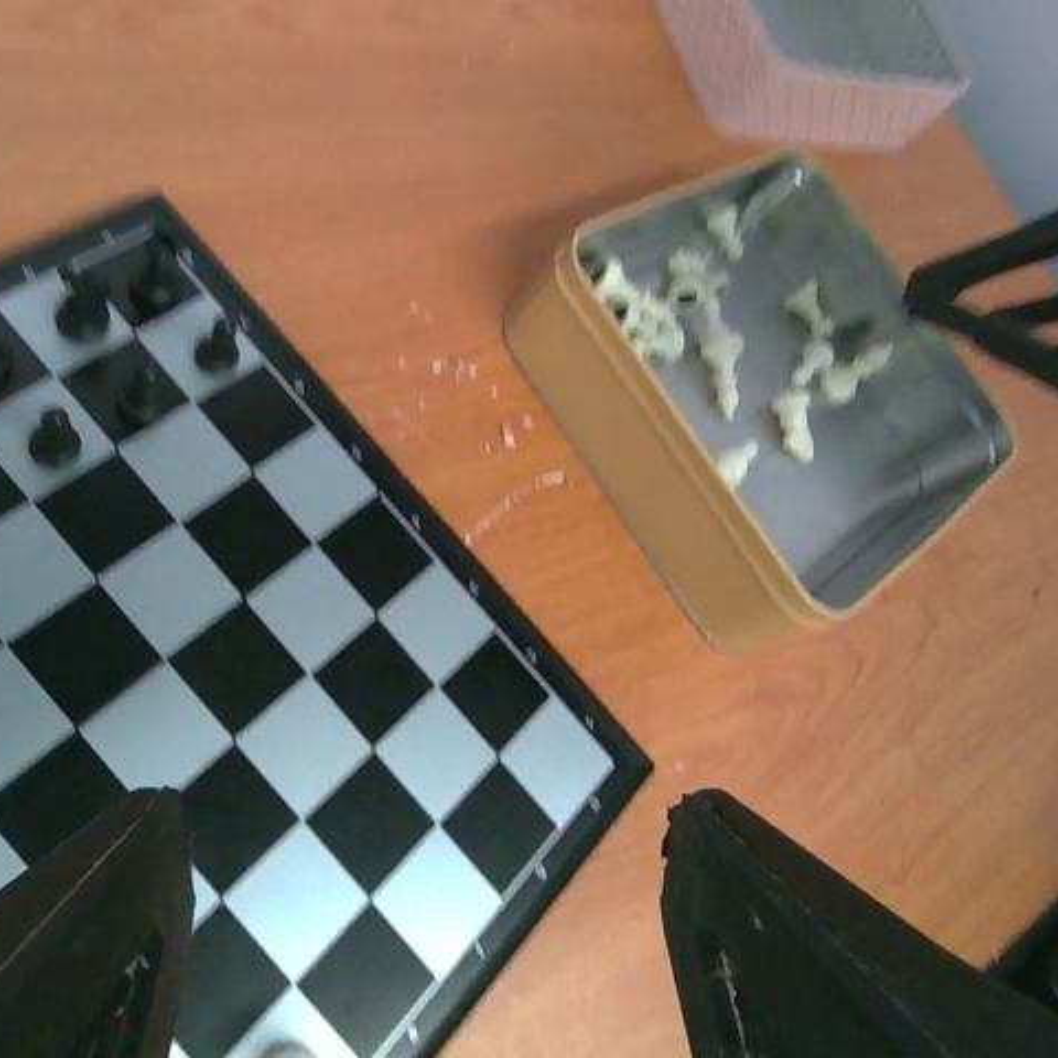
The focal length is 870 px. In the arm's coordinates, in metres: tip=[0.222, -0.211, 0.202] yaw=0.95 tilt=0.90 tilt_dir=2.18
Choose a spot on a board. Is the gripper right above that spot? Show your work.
Board: at (217, 607)
Going straight down, the gripper lands at: (197, 874)
Error right in the image: about -0.001 m
Error up in the image: about 0.079 m
Image right, in the arm's axes = (cos(yaw), sin(yaw)) = (cos(0.95), sin(0.95)) = (0.582, 0.813)
Image up, in the arm's axes = (-sin(yaw), cos(yaw)) = (-0.813, 0.582)
Move = error right * image right + error up * image up = -0.001 * (0.582, 0.813) + 0.079 * (-0.813, 0.582) = (-0.065, 0.045) m
New position = tip + move = (0.222, -0.211) + (-0.065, 0.045) = (0.157, -0.166) m
Distance to move = sqrt((-0.065)^2 + 0.045^2) = 0.079 m
Lined up (within 0.02 m)? 0.079 >= 0.02, so no
